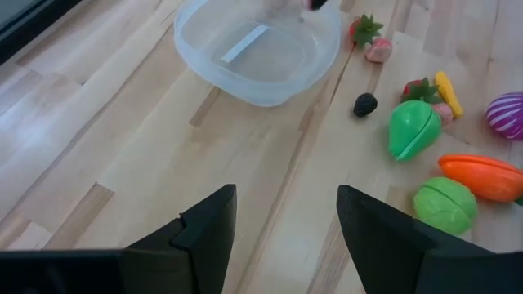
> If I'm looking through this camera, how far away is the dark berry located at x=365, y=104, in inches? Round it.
The dark berry located at x=365, y=104 sits about 11 inches away.
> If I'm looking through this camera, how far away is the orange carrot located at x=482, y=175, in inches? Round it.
The orange carrot located at x=482, y=175 sits about 10 inches away.
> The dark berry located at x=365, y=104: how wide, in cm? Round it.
It's about 3 centimeters across.
